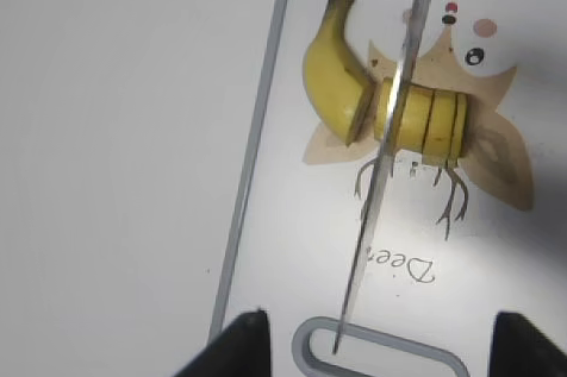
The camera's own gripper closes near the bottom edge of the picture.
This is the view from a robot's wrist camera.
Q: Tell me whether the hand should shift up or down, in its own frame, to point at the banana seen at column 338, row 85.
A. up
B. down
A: A
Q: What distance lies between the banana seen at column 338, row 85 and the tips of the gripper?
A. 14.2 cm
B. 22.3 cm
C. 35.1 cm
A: B
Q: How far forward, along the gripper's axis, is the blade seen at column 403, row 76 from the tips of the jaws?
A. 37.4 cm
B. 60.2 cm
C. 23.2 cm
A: C
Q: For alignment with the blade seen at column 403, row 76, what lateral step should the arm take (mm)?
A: right by 16 mm
